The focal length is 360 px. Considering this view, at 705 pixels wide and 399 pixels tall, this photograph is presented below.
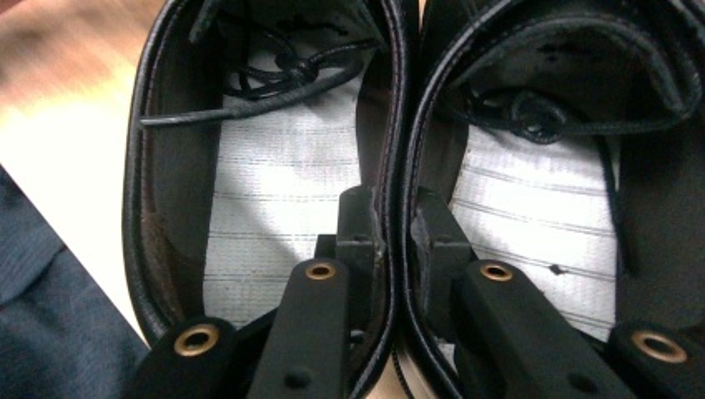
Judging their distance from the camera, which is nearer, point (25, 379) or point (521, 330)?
point (521, 330)

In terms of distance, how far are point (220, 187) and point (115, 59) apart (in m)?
0.123

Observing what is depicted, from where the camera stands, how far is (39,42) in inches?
9.08

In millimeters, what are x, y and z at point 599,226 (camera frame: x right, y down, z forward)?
(122, 14, 177)

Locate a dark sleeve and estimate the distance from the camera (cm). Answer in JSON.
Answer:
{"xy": [52, 306], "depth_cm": 20.9}

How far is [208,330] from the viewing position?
60 mm

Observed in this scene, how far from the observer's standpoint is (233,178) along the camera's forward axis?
18.0 cm

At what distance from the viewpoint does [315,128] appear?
0.628 ft

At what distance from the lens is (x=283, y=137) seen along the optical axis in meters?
0.190

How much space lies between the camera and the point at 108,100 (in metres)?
0.213

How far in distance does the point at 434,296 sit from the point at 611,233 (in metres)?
0.145

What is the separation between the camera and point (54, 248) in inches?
8.41

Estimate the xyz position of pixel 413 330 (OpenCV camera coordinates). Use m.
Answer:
(0.014, 0.029, 0.081)

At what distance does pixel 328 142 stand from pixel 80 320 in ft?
0.573

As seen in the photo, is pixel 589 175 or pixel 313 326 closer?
pixel 313 326

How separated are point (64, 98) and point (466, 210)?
0.795ft

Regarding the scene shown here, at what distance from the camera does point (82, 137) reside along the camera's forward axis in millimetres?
206
